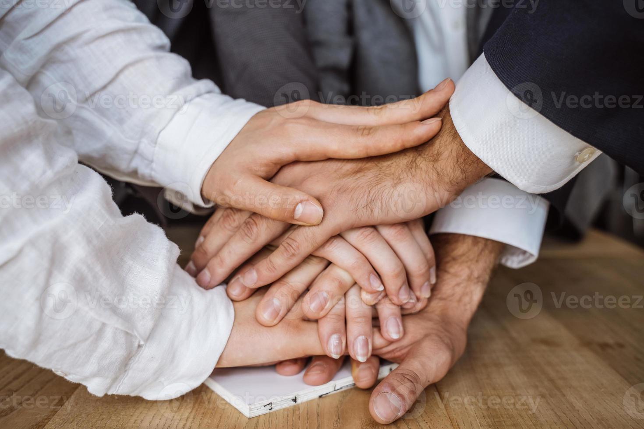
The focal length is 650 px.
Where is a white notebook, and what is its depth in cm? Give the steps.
Location: (275, 386)
Edges: (208, 386), (397, 365)
Size in pixels = √((397 - 208)² + (386 - 365)²) = 190 px
Actual size ≈ 12.5 cm
Distance = focal length × actual size / size in pixels = 650 × 12.5 / 190 = 42.8 cm
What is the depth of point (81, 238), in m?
0.37
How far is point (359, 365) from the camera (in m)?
0.44
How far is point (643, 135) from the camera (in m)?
0.37
